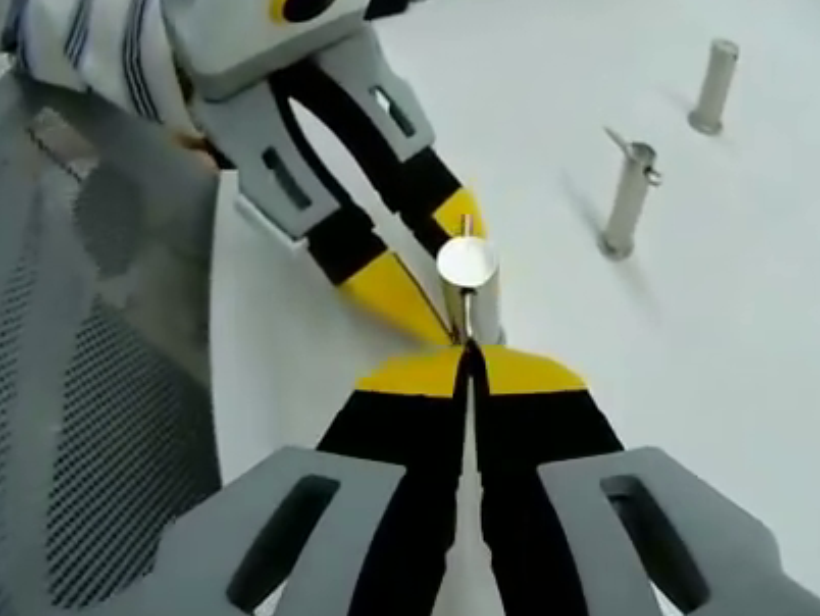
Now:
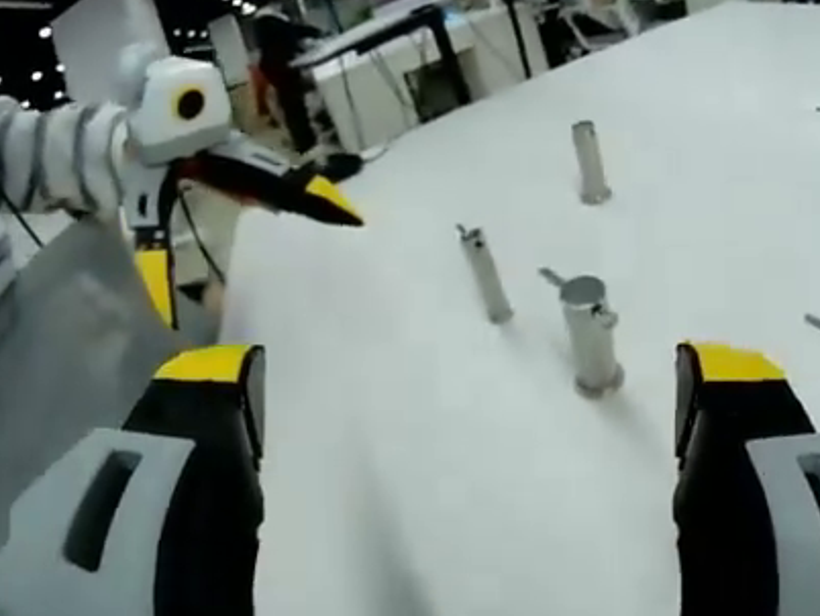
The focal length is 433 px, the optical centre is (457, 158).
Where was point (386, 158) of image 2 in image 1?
[439, 1]
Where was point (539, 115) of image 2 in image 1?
[611, 5]
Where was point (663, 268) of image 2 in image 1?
[779, 237]
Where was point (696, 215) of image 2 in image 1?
[804, 186]
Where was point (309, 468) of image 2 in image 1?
hidden
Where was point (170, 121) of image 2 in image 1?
moved
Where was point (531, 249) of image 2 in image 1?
hidden
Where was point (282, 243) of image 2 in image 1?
hidden
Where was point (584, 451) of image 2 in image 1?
[710, 442]
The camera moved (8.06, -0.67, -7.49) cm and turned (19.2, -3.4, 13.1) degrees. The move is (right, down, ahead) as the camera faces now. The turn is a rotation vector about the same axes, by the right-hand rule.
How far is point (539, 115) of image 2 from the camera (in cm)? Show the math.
Same point in image 1: (611, 5)
Lens distortion: too large to triangulate
Depth by eye ≈ 55.6 cm
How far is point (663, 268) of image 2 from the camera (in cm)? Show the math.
Same point in image 1: (779, 237)
Lens distortion: too large to triangulate
Depth by eye ≈ 24.0 cm
